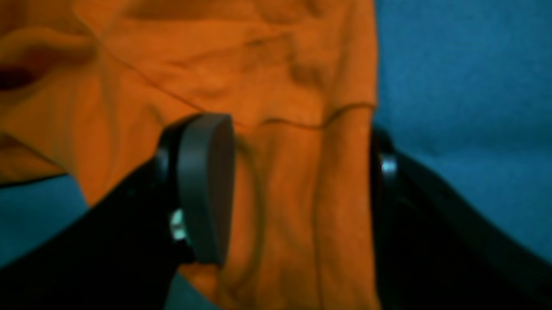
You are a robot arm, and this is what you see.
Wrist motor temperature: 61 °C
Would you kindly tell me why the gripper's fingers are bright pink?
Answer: The gripper's fingers are actually black, not bright pink.
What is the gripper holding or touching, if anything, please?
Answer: A piece of orange fabric.
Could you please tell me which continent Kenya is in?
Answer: Kenya is in Africa.
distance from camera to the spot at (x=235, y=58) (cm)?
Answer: ~13.3 cm
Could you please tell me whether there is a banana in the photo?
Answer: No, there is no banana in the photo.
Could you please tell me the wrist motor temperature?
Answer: The wrist motor temperature is 61 °C.
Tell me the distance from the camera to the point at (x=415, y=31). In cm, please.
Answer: ~10.7 cm
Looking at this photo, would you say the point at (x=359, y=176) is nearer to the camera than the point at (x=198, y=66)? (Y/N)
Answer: Y
